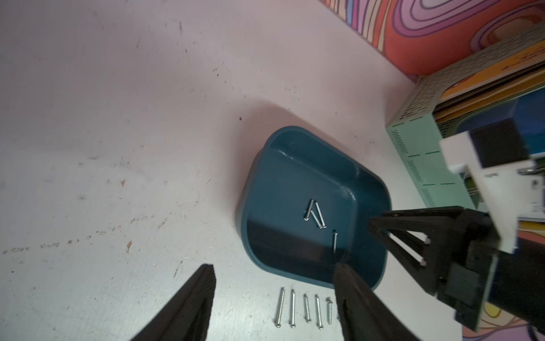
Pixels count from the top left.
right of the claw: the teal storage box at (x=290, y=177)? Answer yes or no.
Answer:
yes
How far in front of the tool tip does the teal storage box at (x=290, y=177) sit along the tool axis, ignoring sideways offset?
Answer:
around 201 mm
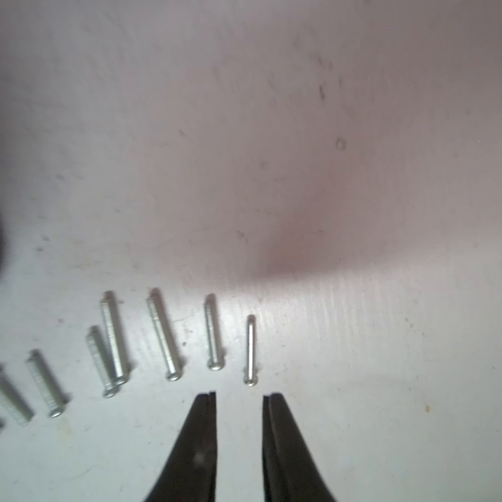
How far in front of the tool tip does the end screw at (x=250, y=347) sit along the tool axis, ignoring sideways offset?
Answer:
around 52 mm
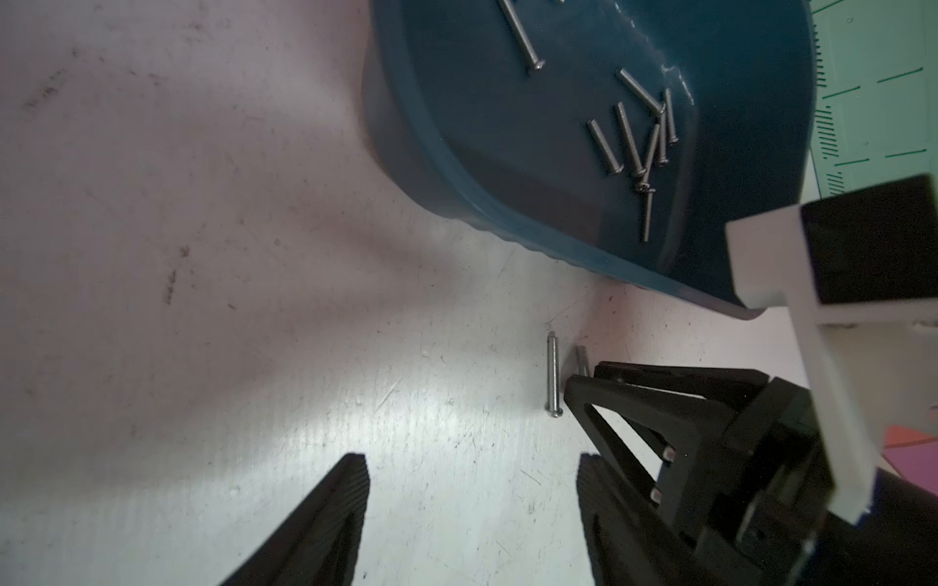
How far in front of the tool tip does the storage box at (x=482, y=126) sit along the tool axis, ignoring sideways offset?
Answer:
around 105 mm
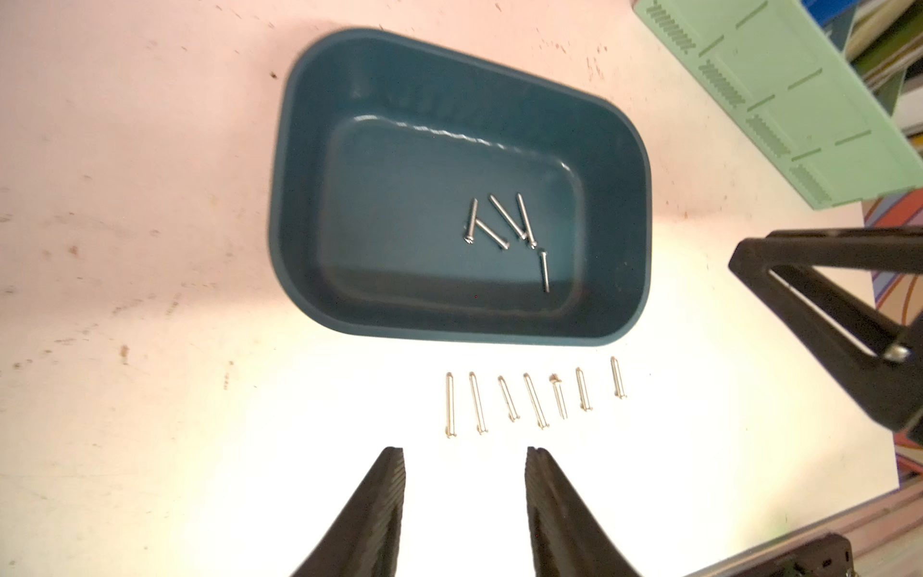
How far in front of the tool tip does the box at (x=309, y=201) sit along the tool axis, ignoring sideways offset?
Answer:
around 150 mm
